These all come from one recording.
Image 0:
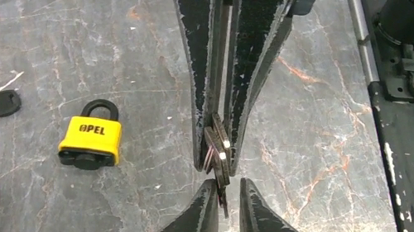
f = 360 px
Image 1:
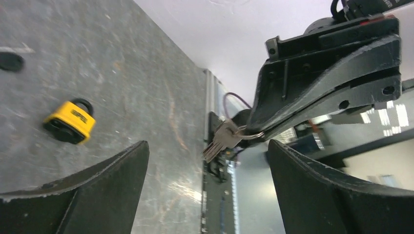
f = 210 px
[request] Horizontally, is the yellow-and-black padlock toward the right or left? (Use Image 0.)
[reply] Left.
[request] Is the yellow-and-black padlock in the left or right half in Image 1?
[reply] Left.
